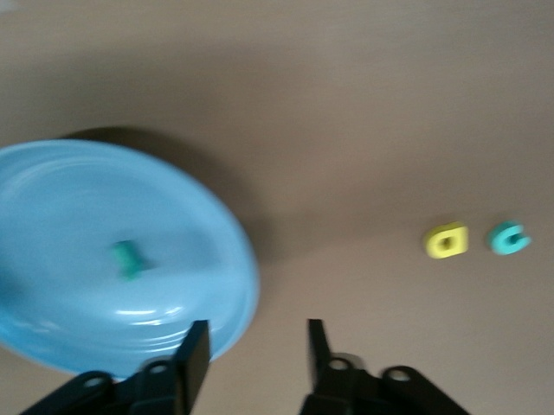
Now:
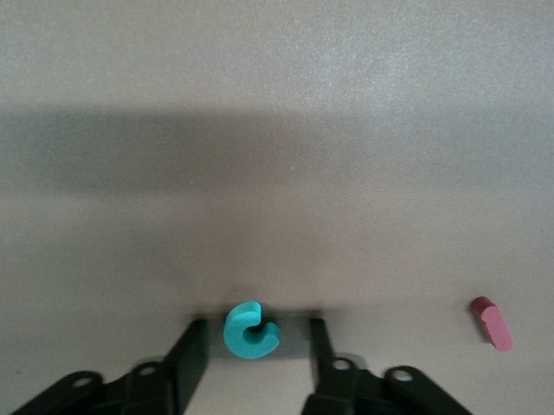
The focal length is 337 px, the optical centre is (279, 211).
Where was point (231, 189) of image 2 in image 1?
[508, 153]
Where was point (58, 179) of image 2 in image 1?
[407, 162]
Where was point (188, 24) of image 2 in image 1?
[504, 58]
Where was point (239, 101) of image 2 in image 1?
[525, 99]
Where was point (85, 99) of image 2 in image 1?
[432, 113]
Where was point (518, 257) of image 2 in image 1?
out of view
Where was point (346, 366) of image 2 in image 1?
on the gripper
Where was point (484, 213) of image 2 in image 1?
out of view
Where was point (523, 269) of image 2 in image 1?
out of view
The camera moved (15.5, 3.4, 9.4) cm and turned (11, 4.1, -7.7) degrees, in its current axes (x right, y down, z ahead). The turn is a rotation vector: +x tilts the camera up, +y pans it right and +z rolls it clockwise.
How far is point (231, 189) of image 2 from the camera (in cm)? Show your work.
In image 1: (508, 153)
Lens distortion: small
Corrected for the turn = (508, 153) rotated by (-11, -4.1, 7.7) degrees = (474, 247)
Shift in x = 474 - 231 = 243 px
Pixels from centre = 474 - 279 = 195 px
Depth = (focal length × move right - pixels from centre × move ahead) / shift = (337 × 15.5 - 195 × 9.4) / 243 = (5223.5 - 1833) / 243 = 3390.5 / 243 = 14.0 cm
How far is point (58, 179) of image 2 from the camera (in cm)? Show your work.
In image 1: (407, 162)
Lens distortion: small
Corrected for the turn = (407, 162) rotated by (-11, -4.1, 7.7) degrees = (381, 243)
Shift in x = 381 - 58 = 323 px
Pixels from centre = 381 - 279 = 102 px
Depth = (focal length × move right - pixels from centre × move ahead) / shift = (337 × 15.5 - 102 × 9.4) / 323 = (5223.5 - 958.8) / 323 = 4264.7 / 323 = 13.2 cm
